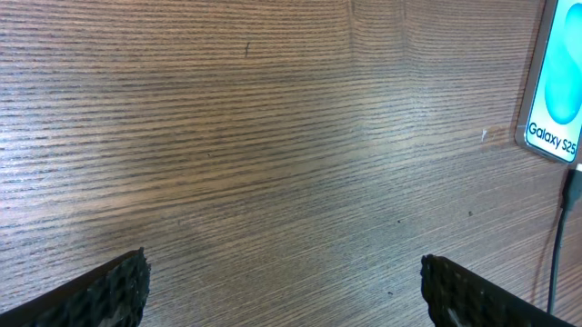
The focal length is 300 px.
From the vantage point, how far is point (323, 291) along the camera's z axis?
0.16 metres

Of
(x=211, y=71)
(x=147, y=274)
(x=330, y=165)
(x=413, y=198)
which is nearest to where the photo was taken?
(x=147, y=274)

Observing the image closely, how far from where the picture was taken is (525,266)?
0.767 feet

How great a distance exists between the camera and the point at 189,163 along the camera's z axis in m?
0.13

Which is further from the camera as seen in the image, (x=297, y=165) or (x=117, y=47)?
(x=297, y=165)

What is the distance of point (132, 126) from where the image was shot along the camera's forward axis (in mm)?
117

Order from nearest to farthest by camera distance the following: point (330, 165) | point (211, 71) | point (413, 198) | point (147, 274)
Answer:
point (147, 274), point (211, 71), point (330, 165), point (413, 198)

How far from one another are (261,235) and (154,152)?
2.42 inches

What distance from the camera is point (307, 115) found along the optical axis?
148mm

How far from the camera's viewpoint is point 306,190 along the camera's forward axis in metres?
0.15

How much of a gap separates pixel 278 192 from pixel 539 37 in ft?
0.77

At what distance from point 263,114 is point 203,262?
0.239 ft

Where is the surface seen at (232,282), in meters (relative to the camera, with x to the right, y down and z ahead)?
(-0.028, 0.056, 0.138)

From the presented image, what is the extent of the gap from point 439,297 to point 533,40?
0.23 m

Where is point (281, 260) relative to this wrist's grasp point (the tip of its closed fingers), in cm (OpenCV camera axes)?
(-0.4, 1.4, 5.2)

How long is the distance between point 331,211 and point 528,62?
7.76 inches

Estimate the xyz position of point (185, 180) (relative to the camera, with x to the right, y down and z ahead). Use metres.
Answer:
(-0.045, 0.007, 0.127)

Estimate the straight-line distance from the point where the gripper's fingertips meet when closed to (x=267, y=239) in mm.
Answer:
50

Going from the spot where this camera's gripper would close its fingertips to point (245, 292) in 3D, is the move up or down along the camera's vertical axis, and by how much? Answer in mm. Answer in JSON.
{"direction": "down", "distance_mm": 27}

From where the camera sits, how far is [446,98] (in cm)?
18.6

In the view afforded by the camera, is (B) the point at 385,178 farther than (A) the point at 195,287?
Yes

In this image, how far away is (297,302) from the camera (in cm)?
15.3

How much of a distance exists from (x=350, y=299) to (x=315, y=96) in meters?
0.11

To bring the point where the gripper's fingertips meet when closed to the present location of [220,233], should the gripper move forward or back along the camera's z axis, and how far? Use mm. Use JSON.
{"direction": "forward", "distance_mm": 39}

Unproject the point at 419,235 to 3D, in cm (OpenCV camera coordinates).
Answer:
(8.1, 4.5, 18.5)

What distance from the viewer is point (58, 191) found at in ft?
0.36

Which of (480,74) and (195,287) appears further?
(480,74)
